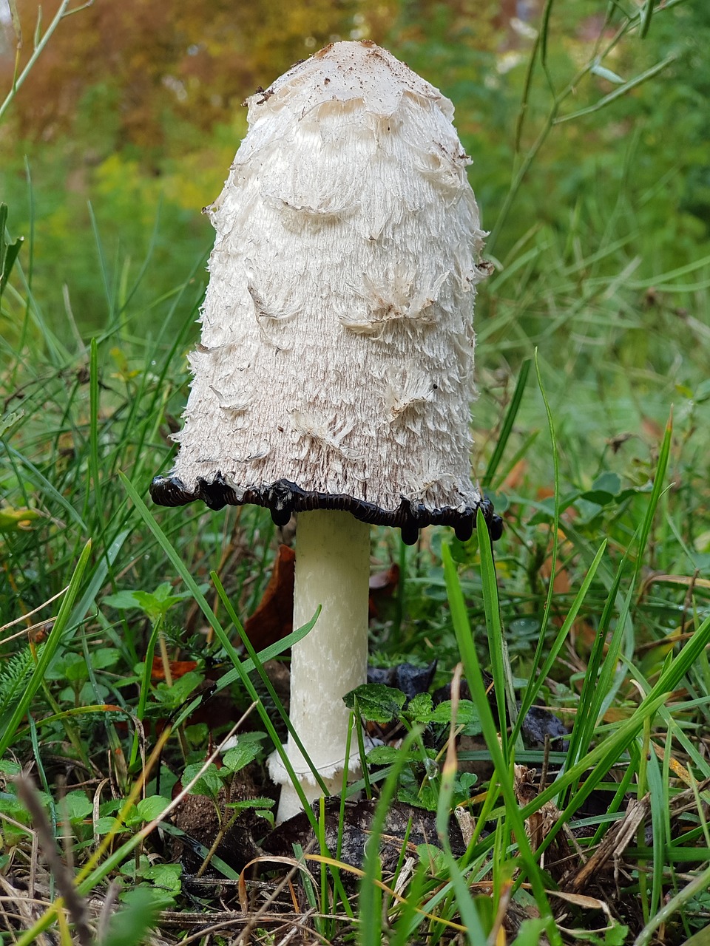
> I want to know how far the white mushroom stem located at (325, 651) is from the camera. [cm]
28.0cm
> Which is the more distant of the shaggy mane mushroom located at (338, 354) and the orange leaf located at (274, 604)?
The orange leaf
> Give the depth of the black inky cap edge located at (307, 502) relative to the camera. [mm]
242mm
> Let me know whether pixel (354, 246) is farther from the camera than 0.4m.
No
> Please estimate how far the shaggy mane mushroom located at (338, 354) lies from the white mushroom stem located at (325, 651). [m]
0.072m
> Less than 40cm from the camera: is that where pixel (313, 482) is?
Yes
